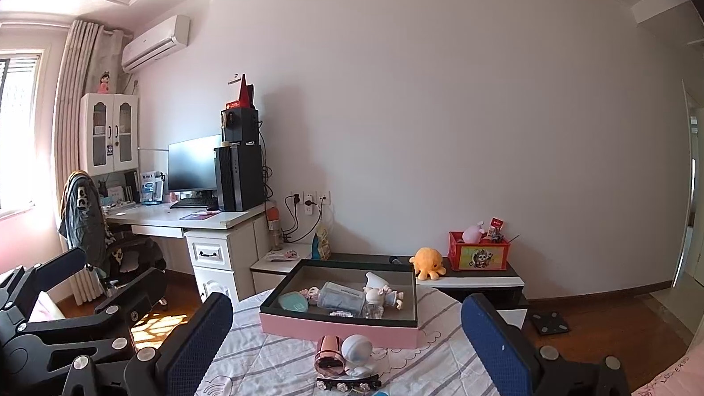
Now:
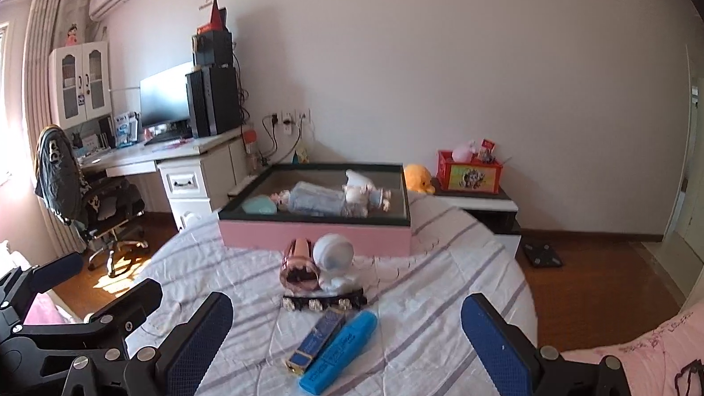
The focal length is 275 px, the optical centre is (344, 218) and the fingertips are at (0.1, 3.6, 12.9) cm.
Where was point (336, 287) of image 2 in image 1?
[358, 374]
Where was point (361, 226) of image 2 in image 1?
[378, 326]
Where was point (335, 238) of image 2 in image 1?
[359, 339]
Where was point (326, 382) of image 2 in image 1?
out of view
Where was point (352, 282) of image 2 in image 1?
[370, 370]
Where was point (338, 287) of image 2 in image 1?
[359, 374]
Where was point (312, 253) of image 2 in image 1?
[340, 348]
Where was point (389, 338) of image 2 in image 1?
out of view
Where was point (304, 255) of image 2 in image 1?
[334, 349]
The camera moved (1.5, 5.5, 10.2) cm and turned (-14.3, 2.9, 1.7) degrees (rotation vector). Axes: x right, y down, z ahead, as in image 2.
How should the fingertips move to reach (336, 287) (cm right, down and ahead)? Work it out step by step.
In image 1: (358, 374)
Lens distortion: too large to triangulate
Estimated depth ≈ 29.6 cm
Right of the camera ≈ -0.9 cm
Down from the camera ≈ 7.7 cm
From the fingertips = (right, down, depth) - fingertips = (-0.9, 7.7, 29.6) - (0.1, 3.6, 12.9) = (-1.0, 4.1, 16.7) cm
Between the fingers? no
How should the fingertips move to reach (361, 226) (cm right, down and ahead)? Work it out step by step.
In image 1: (378, 326)
Lens distortion: too large to triangulate
Estimated depth ≈ 35.5 cm
Right of the camera = (x - centre x) × depth / focal length = (361 - 344) × 35.5 / 275 = 2.2 cm
Down from the camera = (y - centre y) × depth / focal length = (226 - 218) × 35.5 / 275 = 1.0 cm
From the fingertips = (right, down, depth) - fingertips = (2.2, 1.0, 35.5) - (0.1, 3.6, 12.9) = (2.1, -2.6, 22.6) cm
Between the fingers? no
